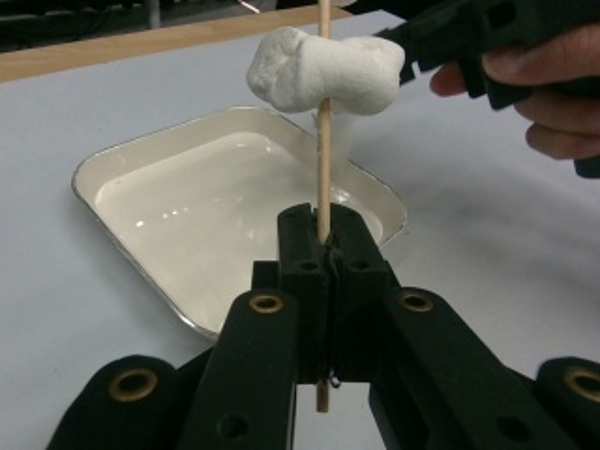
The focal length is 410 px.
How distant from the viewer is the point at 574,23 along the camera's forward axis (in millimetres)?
152

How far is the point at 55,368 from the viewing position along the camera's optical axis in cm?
16.1

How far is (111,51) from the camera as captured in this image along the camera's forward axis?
1.324 feet

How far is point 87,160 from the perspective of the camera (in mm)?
224

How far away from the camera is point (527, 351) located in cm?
21.1

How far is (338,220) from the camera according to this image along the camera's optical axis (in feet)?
0.324

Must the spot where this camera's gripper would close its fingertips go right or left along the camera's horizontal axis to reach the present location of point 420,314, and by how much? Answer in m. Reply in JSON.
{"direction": "right", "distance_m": 0.017}

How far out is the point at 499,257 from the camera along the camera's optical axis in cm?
25.7

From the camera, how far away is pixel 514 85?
182 mm

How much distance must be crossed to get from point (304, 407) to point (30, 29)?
210.0 cm

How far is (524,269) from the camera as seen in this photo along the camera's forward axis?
25.4 cm

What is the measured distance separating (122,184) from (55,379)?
0.394 ft

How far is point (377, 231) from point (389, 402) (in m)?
0.183

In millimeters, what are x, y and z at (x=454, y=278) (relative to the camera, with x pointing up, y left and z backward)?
(-31, -88, -237)

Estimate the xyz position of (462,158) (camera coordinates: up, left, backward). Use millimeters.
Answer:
(53, -129, -332)

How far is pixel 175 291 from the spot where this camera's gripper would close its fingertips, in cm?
10.7

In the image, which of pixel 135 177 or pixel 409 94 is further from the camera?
pixel 409 94

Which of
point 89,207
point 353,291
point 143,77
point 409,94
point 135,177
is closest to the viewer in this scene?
point 353,291

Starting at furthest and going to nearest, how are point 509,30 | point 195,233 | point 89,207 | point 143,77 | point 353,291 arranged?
point 143,77 > point 195,233 > point 89,207 > point 509,30 > point 353,291

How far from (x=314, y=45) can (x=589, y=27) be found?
0.405ft

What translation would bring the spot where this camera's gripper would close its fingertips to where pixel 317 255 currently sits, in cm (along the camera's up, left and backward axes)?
(0.1, 0.0, 2.9)

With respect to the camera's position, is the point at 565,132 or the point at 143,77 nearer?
the point at 565,132

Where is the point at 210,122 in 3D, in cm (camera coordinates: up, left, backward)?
(7.1, 6.2, -28.1)

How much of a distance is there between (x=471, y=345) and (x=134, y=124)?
28.4 centimetres

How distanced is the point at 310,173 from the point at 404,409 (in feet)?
0.736

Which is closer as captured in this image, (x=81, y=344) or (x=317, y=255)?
(x=317, y=255)

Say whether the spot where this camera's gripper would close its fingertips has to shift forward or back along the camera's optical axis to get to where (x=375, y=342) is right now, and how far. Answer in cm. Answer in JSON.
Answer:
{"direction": "back", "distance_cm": 3.6}
